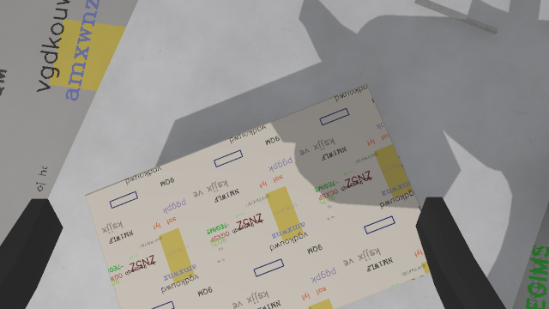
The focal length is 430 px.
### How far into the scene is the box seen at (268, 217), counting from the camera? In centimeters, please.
It's 21.8 cm away.

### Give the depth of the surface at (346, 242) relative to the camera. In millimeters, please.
213 mm, roughly.

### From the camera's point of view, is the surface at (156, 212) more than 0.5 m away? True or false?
False

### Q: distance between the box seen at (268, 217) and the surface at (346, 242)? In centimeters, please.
That's roughly 4.1 cm.

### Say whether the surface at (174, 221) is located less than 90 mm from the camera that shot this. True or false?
False

